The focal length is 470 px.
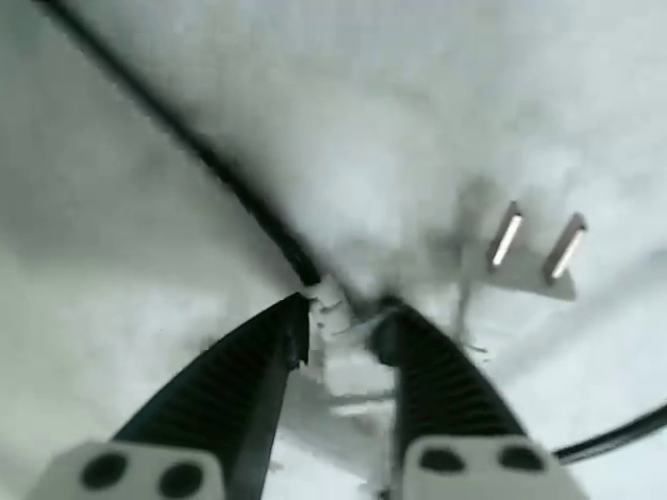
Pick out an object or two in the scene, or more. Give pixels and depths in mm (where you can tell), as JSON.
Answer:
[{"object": "black cord", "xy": [188, 139]}, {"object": "bench", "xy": [124, 281], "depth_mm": 134}, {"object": "plug", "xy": [534, 275], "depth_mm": 113}]

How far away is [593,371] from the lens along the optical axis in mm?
134

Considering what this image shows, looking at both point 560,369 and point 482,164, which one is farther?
point 560,369

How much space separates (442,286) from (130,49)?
0.090m

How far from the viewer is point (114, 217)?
0.121 m

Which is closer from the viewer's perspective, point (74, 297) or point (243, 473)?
point (243, 473)

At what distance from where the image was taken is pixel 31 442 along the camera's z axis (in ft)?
0.635

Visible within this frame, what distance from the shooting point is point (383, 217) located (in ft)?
0.368

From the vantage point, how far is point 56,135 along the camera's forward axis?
0.109m

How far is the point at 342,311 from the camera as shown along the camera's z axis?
125 millimetres

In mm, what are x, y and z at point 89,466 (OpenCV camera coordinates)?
(-37, 34, 73)

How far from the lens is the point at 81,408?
17.5 cm

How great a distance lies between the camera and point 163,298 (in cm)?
13.6

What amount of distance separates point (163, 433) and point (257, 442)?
0.76 inches

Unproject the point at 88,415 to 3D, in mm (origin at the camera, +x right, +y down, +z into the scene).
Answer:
(-89, 64, 177)

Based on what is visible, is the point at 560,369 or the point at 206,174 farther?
the point at 560,369

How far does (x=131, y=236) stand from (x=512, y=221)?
9.4 cm

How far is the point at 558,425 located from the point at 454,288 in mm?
66
